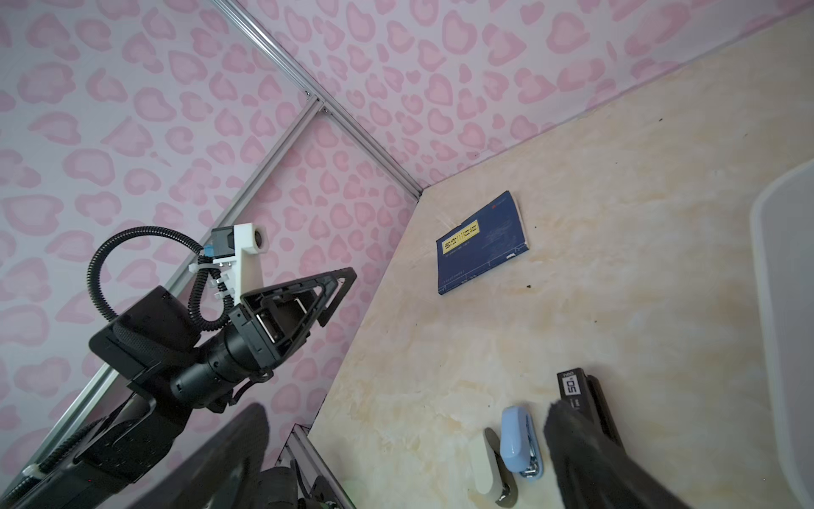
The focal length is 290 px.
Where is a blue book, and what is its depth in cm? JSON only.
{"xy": [487, 241], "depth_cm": 51.9}
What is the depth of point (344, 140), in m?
0.864
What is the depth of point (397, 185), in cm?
96.1
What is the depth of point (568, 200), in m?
0.443
